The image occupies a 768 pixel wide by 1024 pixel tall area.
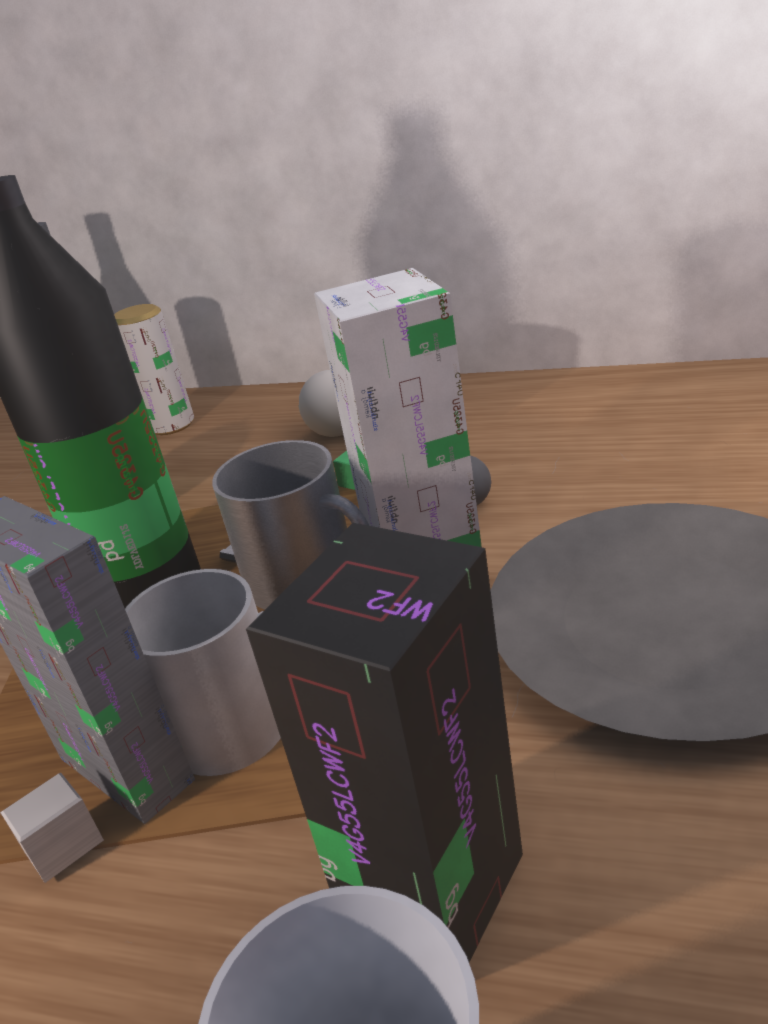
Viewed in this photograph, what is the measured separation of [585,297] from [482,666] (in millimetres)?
617

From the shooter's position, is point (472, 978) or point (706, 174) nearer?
point (472, 978)

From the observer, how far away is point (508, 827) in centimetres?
39.3

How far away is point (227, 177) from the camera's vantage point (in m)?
0.884

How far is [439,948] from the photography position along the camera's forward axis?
0.910 feet

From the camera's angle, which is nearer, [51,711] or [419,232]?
[51,711]

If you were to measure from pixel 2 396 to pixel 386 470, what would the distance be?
25.6 centimetres

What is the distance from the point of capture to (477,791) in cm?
35.3

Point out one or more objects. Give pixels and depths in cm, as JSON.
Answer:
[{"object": "box", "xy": [402, 404], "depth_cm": 52.6}, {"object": "can", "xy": [155, 367], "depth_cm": 88.6}]

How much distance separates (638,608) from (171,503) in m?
0.339

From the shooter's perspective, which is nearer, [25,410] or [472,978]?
[472,978]

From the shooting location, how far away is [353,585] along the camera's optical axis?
12.35 inches

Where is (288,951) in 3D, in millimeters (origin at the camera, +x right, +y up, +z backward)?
(-33, -153, -293)

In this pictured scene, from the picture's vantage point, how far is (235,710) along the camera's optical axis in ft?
1.552

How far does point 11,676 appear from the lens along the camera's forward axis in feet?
1.979

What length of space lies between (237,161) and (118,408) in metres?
0.427

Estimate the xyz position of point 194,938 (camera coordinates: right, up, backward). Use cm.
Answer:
(-9.2, -20.7, -40.9)

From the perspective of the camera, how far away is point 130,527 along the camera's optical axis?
0.595 meters
